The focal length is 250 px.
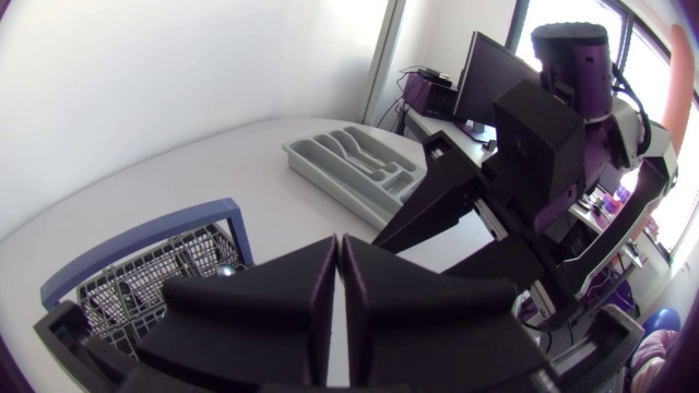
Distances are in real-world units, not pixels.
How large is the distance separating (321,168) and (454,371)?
2.036 feet

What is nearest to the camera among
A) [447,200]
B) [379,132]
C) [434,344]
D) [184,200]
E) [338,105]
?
[434,344]

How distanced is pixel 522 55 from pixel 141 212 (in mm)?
2546

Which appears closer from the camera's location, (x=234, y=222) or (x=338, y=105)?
(x=234, y=222)

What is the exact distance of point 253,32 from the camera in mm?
620

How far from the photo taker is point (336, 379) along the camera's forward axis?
246mm

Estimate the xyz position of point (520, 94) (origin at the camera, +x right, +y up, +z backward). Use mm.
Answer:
(83, 38, -86)

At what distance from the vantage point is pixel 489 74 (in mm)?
1002

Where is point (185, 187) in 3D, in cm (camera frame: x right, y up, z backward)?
(-34.2, -2.0, -47.5)

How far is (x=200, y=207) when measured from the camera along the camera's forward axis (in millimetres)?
174

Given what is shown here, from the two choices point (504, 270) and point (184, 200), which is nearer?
point (504, 270)

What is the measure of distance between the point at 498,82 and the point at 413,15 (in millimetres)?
803

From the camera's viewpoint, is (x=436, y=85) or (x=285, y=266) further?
(x=436, y=85)

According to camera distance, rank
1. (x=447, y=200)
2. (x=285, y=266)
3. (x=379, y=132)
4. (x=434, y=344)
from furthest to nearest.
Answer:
(x=379, y=132) → (x=447, y=200) → (x=285, y=266) → (x=434, y=344)

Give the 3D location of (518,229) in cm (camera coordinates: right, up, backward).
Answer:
(9.5, -2.7, -10.4)

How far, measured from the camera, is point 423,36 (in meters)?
1.685

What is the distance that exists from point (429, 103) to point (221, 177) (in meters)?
1.121

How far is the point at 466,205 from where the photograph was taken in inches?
5.97

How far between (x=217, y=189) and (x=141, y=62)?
1.224ft

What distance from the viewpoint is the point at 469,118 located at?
1125 millimetres

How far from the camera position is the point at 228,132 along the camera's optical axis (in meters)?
0.707

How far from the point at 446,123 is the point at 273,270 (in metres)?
1.418

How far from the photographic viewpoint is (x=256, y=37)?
0.637 m
